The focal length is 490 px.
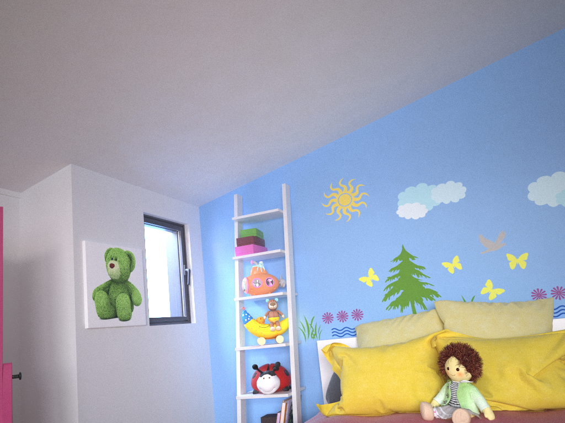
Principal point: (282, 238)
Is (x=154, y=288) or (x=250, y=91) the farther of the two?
(x=154, y=288)

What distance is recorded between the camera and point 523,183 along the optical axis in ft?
9.12

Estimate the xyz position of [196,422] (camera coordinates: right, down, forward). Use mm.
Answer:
(-553, 1182, 3128)

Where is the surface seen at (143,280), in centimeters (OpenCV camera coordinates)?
(-82, 25, 288)

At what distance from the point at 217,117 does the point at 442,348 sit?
159 cm

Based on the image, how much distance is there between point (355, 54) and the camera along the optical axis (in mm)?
2382

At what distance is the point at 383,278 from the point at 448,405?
3.48 ft

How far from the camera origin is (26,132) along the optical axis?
2141mm

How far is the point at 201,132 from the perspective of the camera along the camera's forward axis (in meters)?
2.61

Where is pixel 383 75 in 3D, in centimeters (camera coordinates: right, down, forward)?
(55, -89, 266)

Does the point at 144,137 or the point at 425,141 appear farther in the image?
the point at 425,141

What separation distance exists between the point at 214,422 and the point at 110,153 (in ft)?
6.31

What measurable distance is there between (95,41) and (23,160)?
86cm

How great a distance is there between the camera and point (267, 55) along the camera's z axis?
7.13 feet

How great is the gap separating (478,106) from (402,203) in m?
0.73

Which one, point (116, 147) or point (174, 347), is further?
point (174, 347)

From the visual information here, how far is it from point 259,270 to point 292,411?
87 centimetres

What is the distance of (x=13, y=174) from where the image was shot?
242cm

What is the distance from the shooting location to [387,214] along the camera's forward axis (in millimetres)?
3056

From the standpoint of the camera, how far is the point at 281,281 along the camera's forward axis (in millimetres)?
3148

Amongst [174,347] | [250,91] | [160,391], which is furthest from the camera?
[174,347]

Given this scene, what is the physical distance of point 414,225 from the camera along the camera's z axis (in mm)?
2984

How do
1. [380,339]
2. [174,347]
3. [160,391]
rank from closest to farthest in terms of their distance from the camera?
[380,339]
[160,391]
[174,347]
